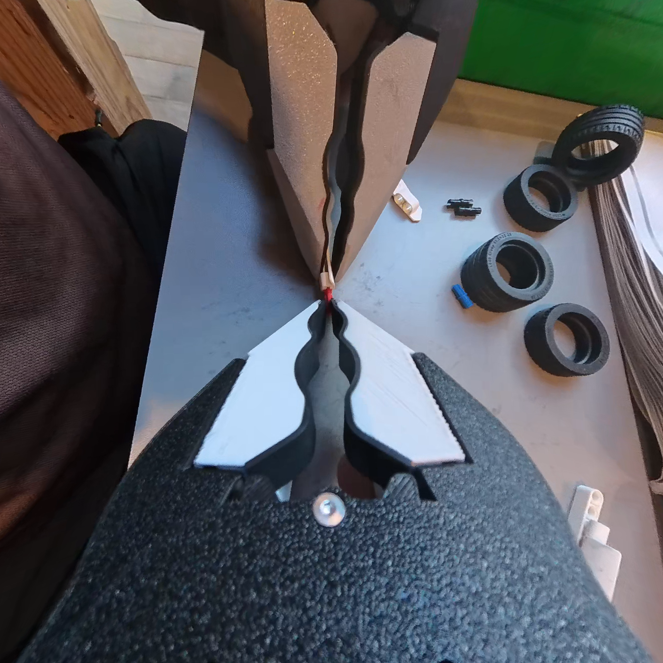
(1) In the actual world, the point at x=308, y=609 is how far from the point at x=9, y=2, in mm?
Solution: approx. 838 mm
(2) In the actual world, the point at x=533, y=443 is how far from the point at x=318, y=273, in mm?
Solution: approx. 153 mm
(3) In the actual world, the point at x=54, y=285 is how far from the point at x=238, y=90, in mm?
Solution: approx. 161 mm
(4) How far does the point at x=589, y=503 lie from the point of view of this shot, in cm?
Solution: approx. 14.4 cm
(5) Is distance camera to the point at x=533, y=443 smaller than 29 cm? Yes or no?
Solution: yes
